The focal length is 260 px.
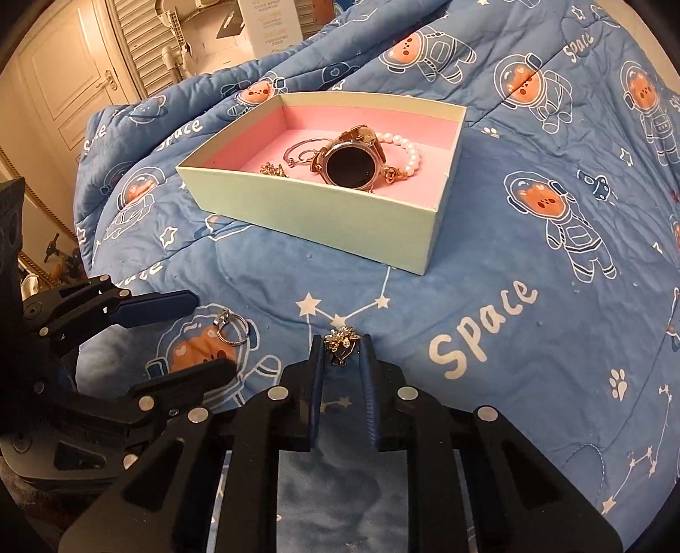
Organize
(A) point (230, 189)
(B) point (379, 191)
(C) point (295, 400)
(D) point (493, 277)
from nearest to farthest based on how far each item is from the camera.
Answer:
(C) point (295, 400) < (D) point (493, 277) < (A) point (230, 189) < (B) point (379, 191)

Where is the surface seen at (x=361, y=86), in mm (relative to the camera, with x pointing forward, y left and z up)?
(267, -27, 238)

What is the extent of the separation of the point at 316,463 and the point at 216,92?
0.406 m

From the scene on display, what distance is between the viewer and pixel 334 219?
0.455 ft

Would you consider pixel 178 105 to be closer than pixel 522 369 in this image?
No

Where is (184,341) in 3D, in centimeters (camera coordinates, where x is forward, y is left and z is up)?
(13.5, 9.3, -3.9)

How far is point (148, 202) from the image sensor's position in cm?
22.0

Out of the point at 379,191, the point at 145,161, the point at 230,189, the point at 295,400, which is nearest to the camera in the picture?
the point at 295,400

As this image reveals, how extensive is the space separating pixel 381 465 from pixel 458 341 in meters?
0.069

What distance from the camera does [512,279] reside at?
129 mm

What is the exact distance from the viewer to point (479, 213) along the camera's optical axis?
0.162m

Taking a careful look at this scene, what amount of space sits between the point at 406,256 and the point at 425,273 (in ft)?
0.056

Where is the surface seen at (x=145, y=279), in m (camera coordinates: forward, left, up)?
(0.169, 0.156, -0.002)

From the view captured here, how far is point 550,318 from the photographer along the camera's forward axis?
112 millimetres

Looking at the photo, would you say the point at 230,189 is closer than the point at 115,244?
Yes

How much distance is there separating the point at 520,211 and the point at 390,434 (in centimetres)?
17.5

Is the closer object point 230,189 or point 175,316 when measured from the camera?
point 175,316

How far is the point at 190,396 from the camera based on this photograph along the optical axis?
0.095 meters

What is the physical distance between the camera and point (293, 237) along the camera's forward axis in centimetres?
17.2

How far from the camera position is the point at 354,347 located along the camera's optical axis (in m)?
0.124

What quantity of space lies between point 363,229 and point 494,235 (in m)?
0.089

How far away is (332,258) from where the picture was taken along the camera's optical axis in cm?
15.7

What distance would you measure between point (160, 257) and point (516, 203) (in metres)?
0.284
